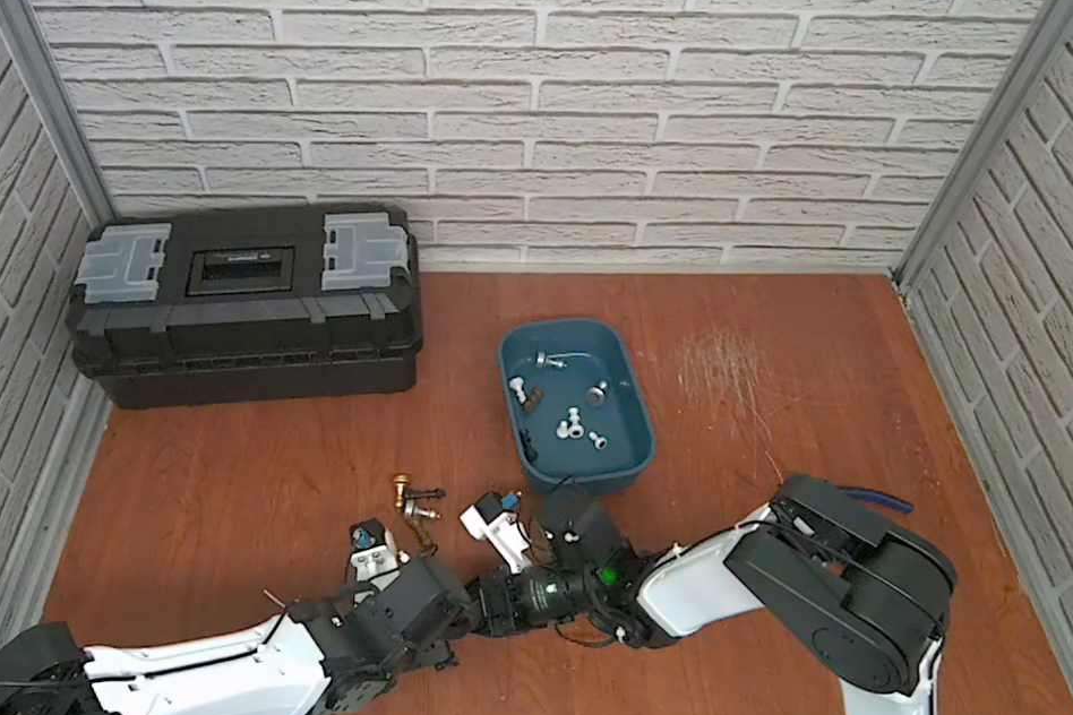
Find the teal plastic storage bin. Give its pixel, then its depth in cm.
(583, 418), 105.7 cm
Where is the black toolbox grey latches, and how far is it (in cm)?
(187, 304), 94.8 cm
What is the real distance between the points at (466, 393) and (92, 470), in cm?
48.0
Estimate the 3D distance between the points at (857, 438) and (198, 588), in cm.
82.6
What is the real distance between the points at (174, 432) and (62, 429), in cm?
17.8
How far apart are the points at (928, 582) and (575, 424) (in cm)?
53.7
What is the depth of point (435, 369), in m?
1.11
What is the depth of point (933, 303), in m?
1.23
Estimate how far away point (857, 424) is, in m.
1.07
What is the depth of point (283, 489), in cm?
99.5
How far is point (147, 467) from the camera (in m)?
1.01
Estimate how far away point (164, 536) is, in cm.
95.8
